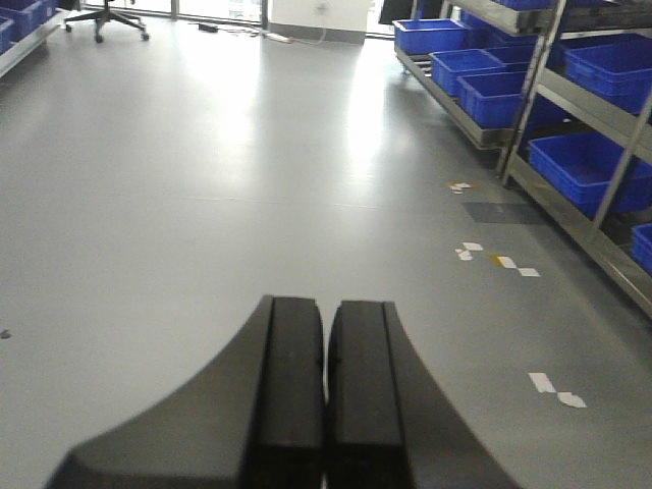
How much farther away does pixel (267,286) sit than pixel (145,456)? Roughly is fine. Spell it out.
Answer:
Five feet
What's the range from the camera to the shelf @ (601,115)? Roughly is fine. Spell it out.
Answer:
Six feet
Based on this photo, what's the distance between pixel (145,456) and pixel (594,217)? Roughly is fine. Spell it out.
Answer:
Seven feet
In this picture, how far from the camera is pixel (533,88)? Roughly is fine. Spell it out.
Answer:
Seven feet
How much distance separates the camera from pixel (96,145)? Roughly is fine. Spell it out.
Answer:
Eight feet
